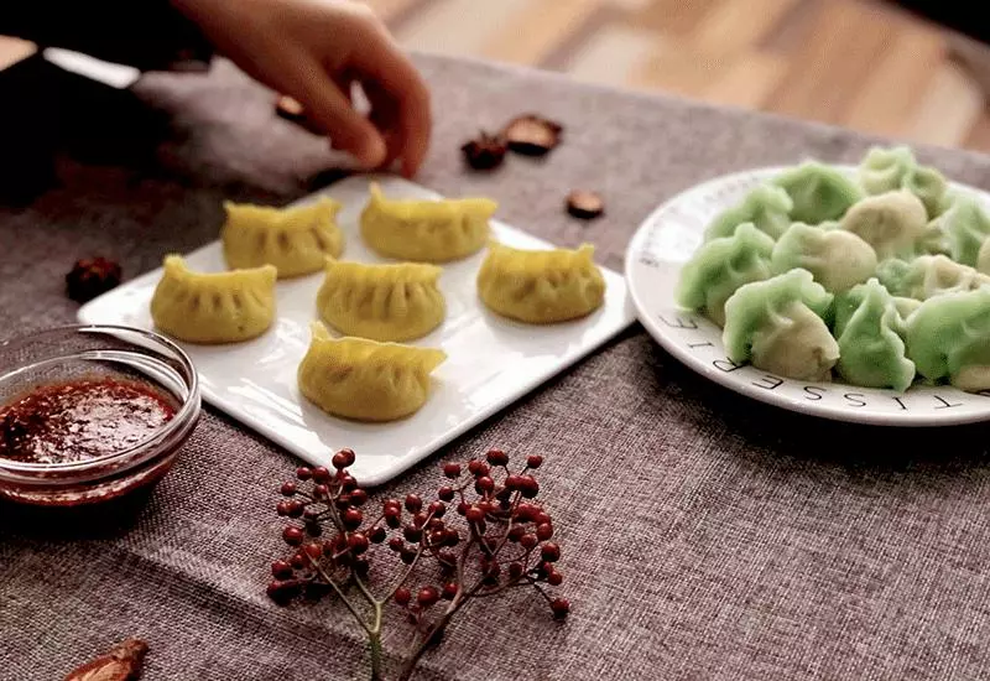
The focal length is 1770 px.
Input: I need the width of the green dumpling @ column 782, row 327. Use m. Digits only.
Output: 0.058
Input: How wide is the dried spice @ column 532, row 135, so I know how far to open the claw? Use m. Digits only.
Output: 0.035
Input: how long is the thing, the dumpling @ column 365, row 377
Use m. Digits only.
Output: 0.062
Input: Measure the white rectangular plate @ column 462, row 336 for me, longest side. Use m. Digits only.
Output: 0.272
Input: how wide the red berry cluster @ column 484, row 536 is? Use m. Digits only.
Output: 0.065
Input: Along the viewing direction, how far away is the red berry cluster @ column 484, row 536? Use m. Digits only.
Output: 0.776
